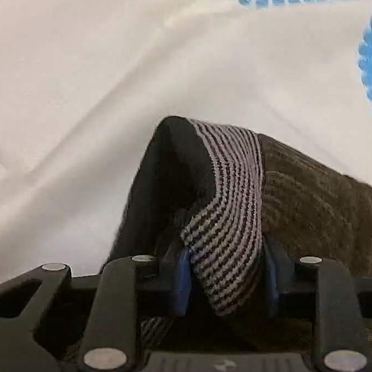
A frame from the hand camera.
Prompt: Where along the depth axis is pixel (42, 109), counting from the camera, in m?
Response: 0.231 m

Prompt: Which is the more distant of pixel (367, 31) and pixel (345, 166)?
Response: pixel (367, 31)

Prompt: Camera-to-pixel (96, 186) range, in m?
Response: 0.228 m

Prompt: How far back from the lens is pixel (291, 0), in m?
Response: 0.307 m

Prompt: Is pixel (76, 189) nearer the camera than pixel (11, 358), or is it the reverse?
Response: pixel (11, 358)

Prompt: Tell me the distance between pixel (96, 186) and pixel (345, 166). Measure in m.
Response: 0.173 m

